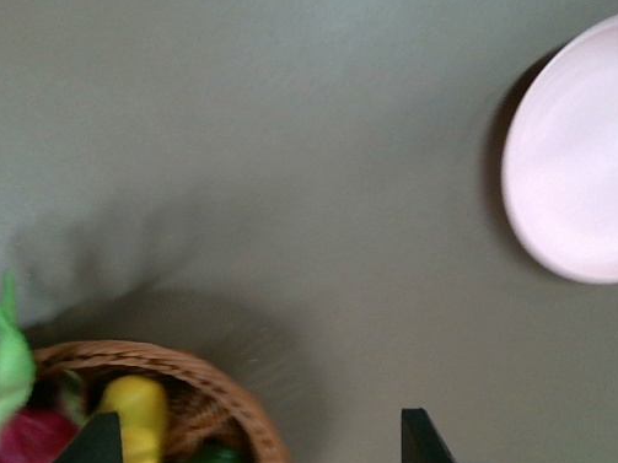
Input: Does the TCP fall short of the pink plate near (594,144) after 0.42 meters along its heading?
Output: No
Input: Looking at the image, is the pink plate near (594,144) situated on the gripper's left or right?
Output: Right
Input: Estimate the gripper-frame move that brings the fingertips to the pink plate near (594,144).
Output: 0.242 meters right / 0.113 meters up / 0.207 meters forward
